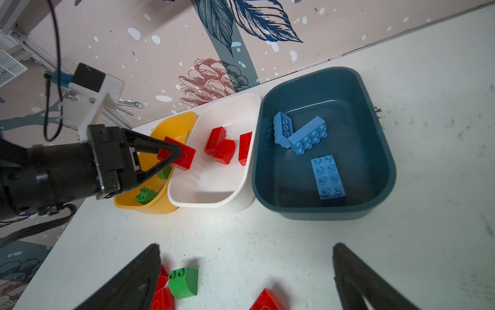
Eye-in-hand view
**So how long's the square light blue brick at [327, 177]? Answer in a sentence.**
Based on the photo, the length of the square light blue brick at [327, 177] is estimated at 0.061m.

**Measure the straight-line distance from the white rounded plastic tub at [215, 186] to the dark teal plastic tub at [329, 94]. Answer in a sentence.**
Between the white rounded plastic tub at [215, 186] and the dark teal plastic tub at [329, 94], the distance is 0.280m.

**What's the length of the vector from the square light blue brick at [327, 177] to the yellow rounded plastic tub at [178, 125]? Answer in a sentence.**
The actual distance between the square light blue brick at [327, 177] and the yellow rounded plastic tub at [178, 125] is close to 0.412m.

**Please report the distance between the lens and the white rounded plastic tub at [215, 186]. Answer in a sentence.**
In this image, the depth of the white rounded plastic tub at [215, 186] is roughly 0.355m.

